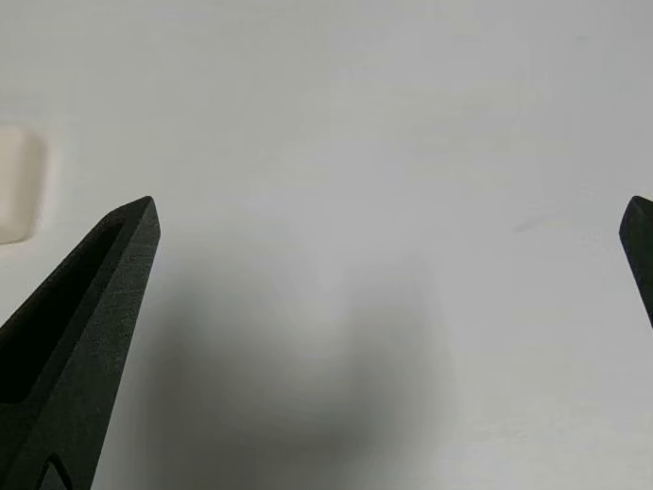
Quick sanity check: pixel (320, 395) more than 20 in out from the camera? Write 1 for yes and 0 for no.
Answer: 0
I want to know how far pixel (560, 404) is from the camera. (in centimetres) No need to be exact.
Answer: 27
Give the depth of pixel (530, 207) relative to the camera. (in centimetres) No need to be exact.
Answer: 31
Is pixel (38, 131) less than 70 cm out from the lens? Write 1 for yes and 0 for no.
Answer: 1
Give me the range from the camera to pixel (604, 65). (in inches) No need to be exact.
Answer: 14
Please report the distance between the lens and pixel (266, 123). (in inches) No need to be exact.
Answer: 13
